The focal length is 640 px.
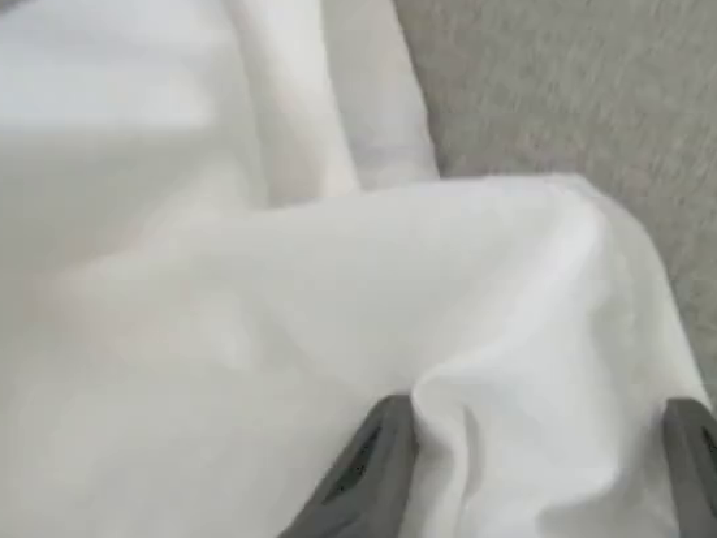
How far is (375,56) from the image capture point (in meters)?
0.123

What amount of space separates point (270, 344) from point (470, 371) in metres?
0.034

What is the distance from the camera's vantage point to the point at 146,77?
4.71 inches

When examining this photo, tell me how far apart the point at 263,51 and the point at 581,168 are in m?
0.059

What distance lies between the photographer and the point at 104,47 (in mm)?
125

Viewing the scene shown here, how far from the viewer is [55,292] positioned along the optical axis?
0.407 ft

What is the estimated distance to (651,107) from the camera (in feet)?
0.382

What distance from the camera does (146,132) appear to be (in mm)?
117

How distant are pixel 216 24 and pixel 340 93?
0.91 inches

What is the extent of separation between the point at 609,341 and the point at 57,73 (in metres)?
0.099

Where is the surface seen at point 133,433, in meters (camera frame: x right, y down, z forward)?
(-0.035, 0.026, 0.112)

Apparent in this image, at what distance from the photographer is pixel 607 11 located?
0.415 feet

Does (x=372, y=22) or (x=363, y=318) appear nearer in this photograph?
(x=363, y=318)

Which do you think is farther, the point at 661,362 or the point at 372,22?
the point at 372,22

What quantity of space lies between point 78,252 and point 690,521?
105mm

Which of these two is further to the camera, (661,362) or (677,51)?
(677,51)

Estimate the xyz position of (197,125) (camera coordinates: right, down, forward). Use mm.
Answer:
(-25, -22, 116)

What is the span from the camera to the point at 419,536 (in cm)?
9.5

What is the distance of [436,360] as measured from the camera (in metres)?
0.103

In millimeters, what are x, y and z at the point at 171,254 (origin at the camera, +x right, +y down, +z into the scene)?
(-29, -2, 117)
